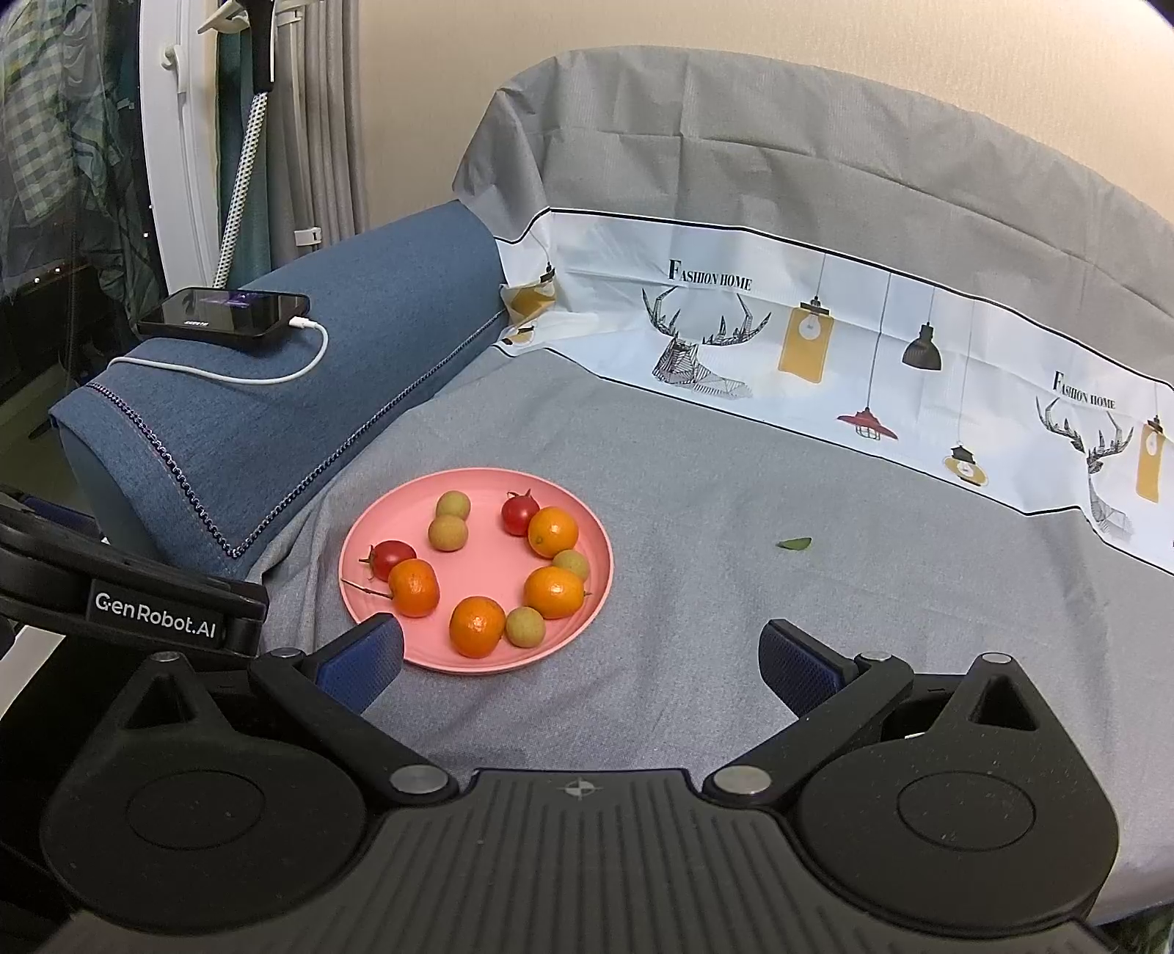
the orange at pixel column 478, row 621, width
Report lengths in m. Close to 0.034m.
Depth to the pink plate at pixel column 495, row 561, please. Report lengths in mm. I'd say 409mm.
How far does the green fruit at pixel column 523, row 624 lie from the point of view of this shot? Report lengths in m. 0.346m.
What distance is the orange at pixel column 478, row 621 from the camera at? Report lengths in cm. It's roughly 33.1cm from the lens.
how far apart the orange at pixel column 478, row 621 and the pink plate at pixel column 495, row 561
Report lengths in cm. It comes to 8.3cm.
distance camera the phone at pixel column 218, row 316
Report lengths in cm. It's 35.5cm away.
